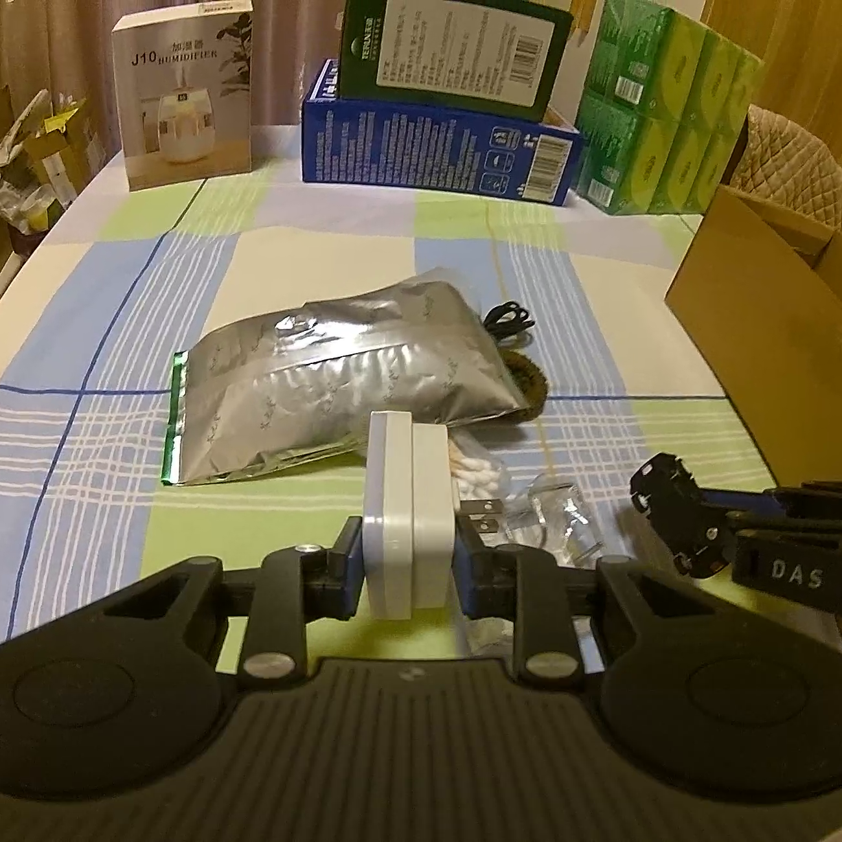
Pushing the cardboard box at (821, 357) rightward: does that bring it nearer the image centre?
a. yes
b. no

b

Suppose two grippers wait at opposite side edges of the image. Which one, left or right, has the shorter reach to the silver foil pouch?
a. left
b. right

a

If a spotlight crossed the photo starting at the right edge, would it light the silver foil pouch after or before lighting the centre?
a. after
b. before

a

